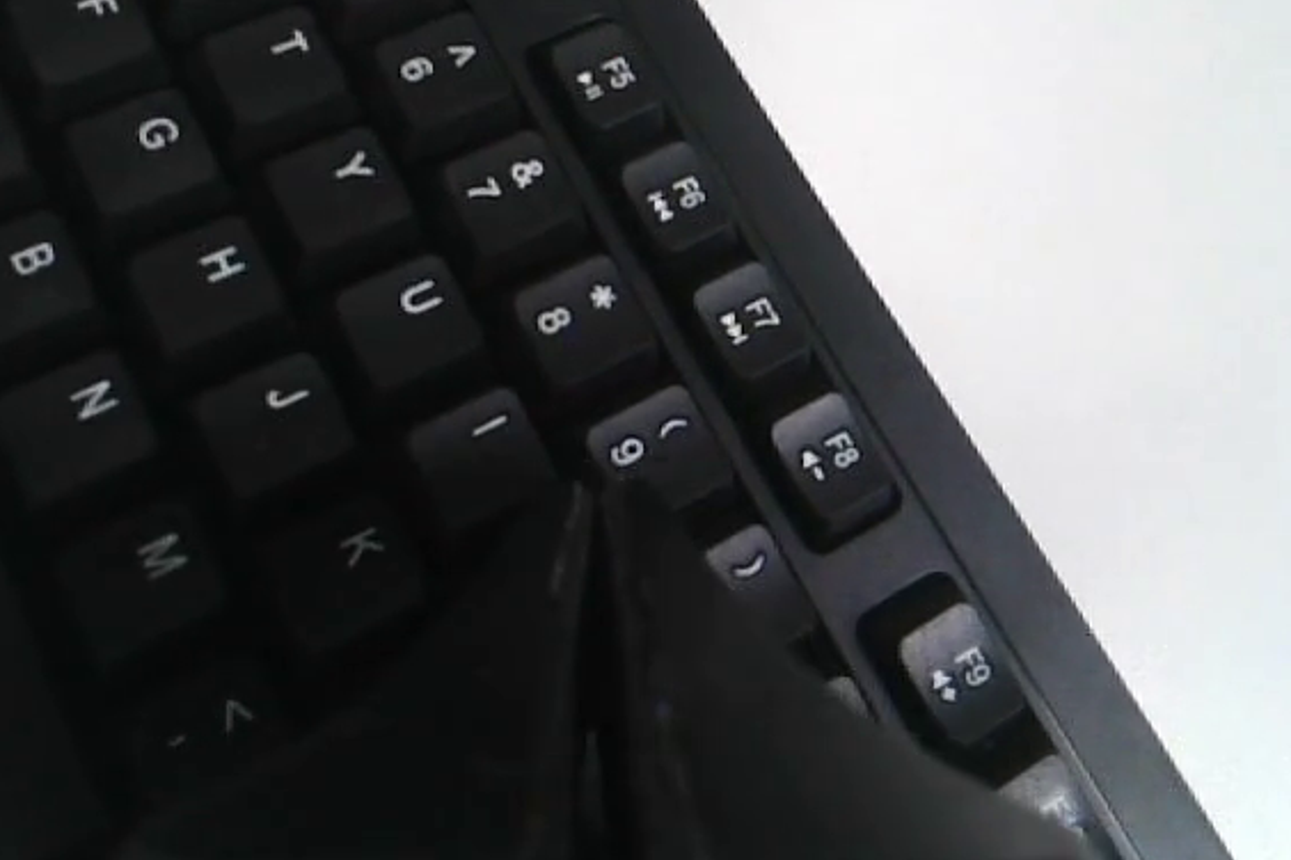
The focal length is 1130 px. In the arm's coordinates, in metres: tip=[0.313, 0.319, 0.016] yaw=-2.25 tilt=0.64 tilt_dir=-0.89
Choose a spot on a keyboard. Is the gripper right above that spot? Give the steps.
Keyboard: at (323, 193)
Going straight down, the gripper lands at: (580, 623)
Offset right in the picture ≈ -0.032 m
Offset up in the picture ≈ 0.051 m
Picture right, in the arm's axes = (cos(yaw), sin(yaw)) = (cos(-2.25), sin(-2.25)) = (-0.628, -0.778)
Picture up, in the arm's axes = (-sin(yaw), cos(yaw)) = (0.778, -0.628)
Move = offset right × picture right + offset up × picture up = -0.032 × (-0.628, -0.778) + 0.051 × (0.778, -0.628) = (0.060, -0.007) m
Goal = tip + move = (0.313, 0.319) + (0.060, -0.007) = (0.373, 0.312) m
Length of the move = √(0.060² + (-0.007)²) = 0.060 m
Lined up (within 0.02 m)? 0.060 ≥ 0.02, so no
